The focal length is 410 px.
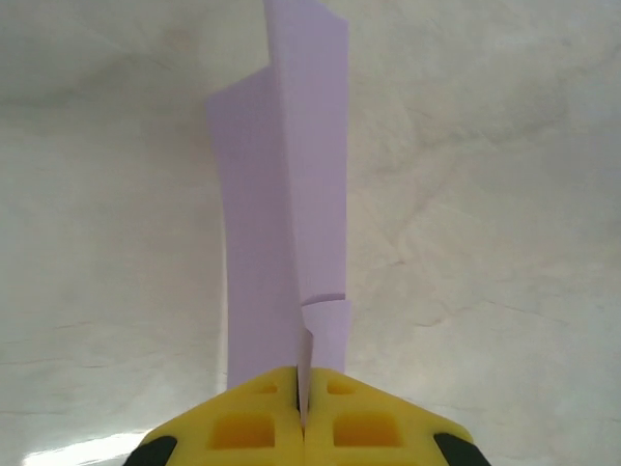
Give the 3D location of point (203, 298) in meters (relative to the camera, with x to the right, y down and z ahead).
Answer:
(-0.058, 0.036, 0.219)

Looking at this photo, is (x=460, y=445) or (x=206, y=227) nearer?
(x=460, y=445)

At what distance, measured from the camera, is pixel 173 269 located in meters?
0.213

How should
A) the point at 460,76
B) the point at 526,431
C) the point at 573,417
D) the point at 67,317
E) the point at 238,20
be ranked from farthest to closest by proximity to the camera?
the point at 573,417, the point at 526,431, the point at 460,76, the point at 238,20, the point at 67,317

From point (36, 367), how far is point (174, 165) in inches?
4.64

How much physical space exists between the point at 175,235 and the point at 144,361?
0.068 meters

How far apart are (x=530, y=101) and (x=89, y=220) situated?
319 mm

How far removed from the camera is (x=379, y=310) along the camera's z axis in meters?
0.267

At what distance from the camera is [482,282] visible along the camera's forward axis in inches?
11.99

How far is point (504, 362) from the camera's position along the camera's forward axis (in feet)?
1.043

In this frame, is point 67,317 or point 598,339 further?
point 598,339

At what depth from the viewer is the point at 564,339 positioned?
0.347 meters

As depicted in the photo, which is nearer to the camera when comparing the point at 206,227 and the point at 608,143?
the point at 206,227

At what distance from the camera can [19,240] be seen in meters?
0.183

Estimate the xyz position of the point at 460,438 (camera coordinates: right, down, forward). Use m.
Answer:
(0.023, 0.032, 0.063)

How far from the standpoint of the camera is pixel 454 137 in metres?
0.288

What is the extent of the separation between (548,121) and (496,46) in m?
0.077

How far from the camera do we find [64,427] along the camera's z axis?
0.193 m

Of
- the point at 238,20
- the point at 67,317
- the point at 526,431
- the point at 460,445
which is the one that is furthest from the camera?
the point at 526,431

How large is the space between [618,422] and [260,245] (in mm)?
390

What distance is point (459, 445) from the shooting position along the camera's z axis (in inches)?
2.39

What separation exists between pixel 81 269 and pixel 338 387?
0.538 feet

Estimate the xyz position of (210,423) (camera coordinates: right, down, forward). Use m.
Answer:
(-0.017, 0.032, 0.067)
